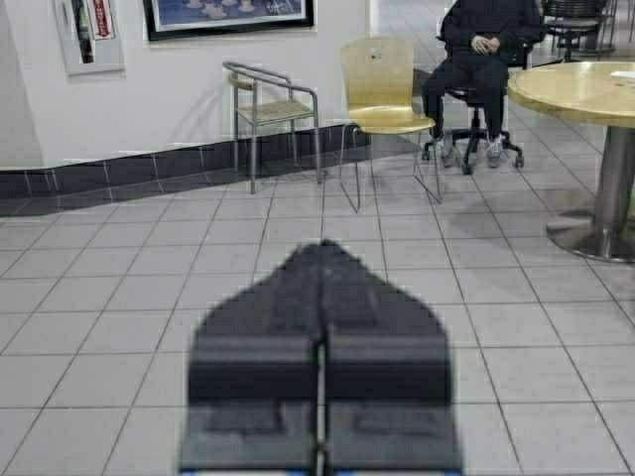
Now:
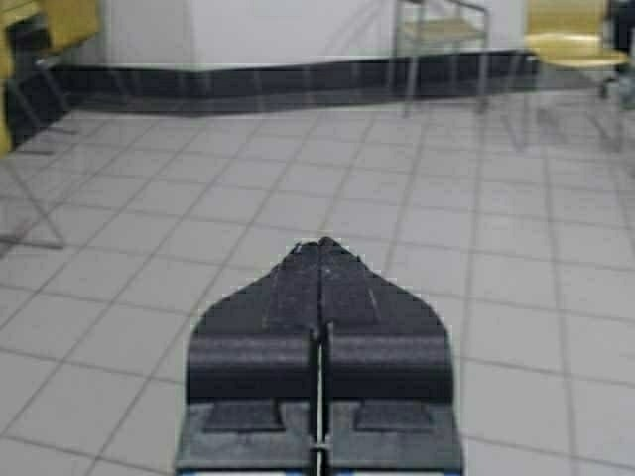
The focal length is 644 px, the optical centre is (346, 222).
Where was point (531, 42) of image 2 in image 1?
[355, 116]
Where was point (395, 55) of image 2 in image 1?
[237, 137]
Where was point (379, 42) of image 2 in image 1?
[221, 126]
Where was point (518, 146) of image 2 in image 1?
[355, 208]
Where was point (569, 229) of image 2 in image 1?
[406, 277]
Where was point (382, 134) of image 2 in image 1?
[230, 211]
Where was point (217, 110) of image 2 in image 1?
[63, 206]
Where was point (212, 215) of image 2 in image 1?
[60, 309]
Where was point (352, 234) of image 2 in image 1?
[204, 308]
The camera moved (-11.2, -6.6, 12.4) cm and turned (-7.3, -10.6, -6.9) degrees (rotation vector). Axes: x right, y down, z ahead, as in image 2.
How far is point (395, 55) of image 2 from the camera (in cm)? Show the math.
In image 1: (237, 137)
Lens distortion: small
With the camera's turn undone = (237, 137) rotated by (7.3, 10.6, 6.9) degrees = (372, 48)
Disparity in x = 372 − 395 = -23 px
Pixels from centre = 372 − 346 = 26 px
Depth = (focal length × move right − pixels from centre × move ahead) ÷ disparity = (644 × (-11.2) − 26 × 12.4) ÷ (-23) = (-7212.8 − 322.4) ÷ (-23) = -7535.2 ÷ (-23) = 327.6 cm
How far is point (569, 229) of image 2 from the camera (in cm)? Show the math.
In image 1: (406, 277)
Lens distortion: small
With the camera's turn undone = (406, 277) rotated by (7.3, 10.6, 6.9) degrees = (527, 210)
Disparity in x = 527 − 569 = -42 px
Pixels from centre = 527 − 346 = 181 px
Depth = (focal length × move right − pixels from centre × move ahead) ÷ disparity = (644 × (-11.2) − 181 × 12.4) ÷ (-42) = (-7212.8 − 2244.4) ÷ (-42) = -9457.2 ÷ (-42) = 225.2 cm
